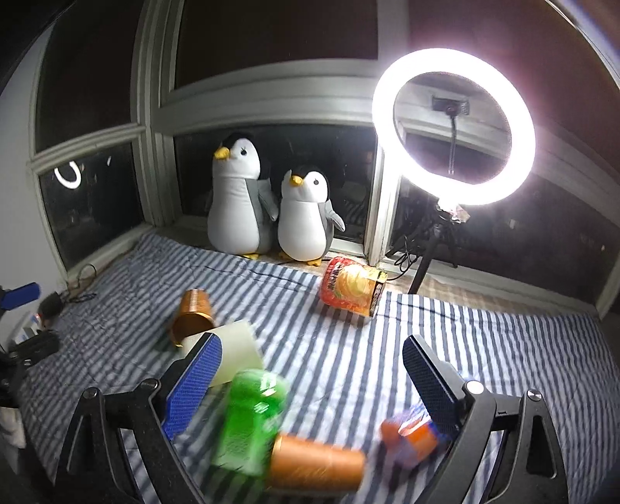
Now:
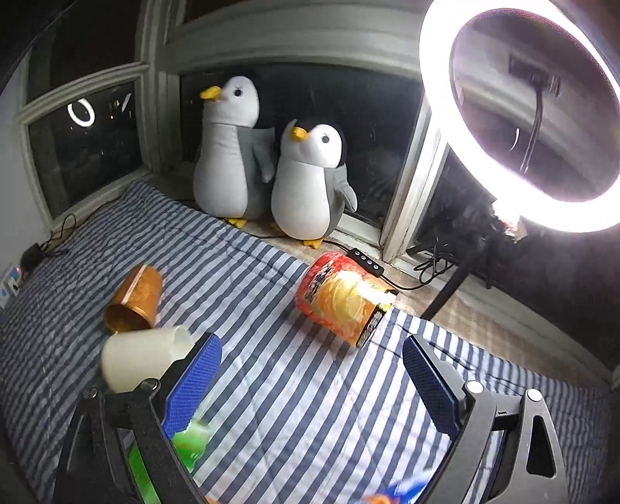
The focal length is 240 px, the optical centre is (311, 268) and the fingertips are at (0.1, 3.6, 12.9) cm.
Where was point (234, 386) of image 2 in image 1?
[291, 361]
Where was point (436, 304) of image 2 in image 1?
[415, 285]
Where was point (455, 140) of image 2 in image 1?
[403, 168]
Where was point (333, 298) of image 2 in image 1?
[347, 282]
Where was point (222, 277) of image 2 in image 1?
[255, 293]
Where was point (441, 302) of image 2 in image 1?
[419, 282]
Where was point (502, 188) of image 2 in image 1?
[439, 190]
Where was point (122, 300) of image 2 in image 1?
[190, 311]
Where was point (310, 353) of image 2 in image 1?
[338, 328]
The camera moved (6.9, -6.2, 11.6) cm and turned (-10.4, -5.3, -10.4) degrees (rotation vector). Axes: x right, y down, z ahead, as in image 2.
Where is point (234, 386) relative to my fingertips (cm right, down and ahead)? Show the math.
Match in image 1: (291, 361)
Lens distortion: too large to triangulate
Estimated depth ~ 22.8 cm
Right of the camera ~ -8.4 cm
Down from the camera ~ 12.9 cm
From the fingertips = (right, down, depth) - fingertips = (-8.4, 12.9, 22.8) - (0.1, 3.6, 12.9) = (-8.5, 9.3, 9.9) cm
Between the fingers? no
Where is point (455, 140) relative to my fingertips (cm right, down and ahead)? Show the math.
Match in image 1: (403, 168)
Lens distortion: too large to triangulate
Estimated depth ~ 20.9 cm
Right of the camera ~ 16.6 cm
Down from the camera ~ -14.6 cm
From the fingertips = (right, down, depth) - fingertips = (16.6, -14.6, 20.9) - (0.1, 3.6, 12.9) = (16.5, -18.2, 8.0) cm
Between the fingers? no
